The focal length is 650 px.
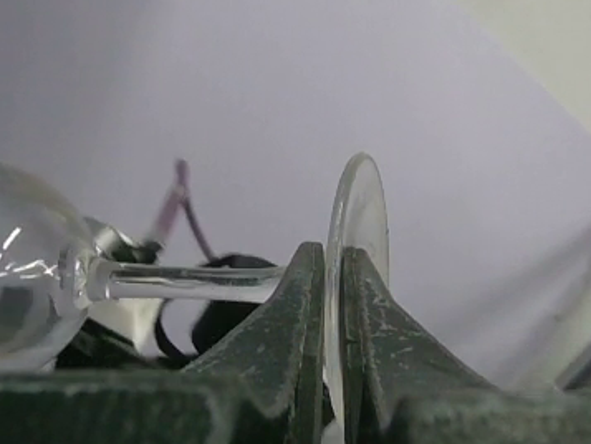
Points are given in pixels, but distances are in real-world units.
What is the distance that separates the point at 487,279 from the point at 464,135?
217 mm

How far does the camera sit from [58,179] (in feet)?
3.040

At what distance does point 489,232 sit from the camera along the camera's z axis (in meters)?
0.940

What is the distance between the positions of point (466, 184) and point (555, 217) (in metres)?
0.149

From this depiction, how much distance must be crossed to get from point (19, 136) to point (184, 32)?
27.3 cm

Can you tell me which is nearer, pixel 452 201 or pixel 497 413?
pixel 497 413

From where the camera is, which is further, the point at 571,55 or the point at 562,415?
the point at 571,55

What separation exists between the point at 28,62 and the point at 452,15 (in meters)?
0.593

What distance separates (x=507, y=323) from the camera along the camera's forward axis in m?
0.967

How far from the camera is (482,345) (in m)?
0.970

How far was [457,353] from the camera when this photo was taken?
0.970 m

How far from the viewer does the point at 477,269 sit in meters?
0.949

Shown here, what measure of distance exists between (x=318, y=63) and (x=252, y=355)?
33.10 inches

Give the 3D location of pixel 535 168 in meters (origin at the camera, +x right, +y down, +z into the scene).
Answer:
(0.353, -0.079, 0.926)

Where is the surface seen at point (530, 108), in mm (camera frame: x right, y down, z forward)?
(342, -164, 910)

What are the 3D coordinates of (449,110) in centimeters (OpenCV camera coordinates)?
(22.1, -16.0, 90.5)

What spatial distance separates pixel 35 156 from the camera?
924 mm

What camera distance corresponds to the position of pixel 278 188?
0.919 meters

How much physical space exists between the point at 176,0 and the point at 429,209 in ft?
1.507

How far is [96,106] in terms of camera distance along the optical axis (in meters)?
0.908
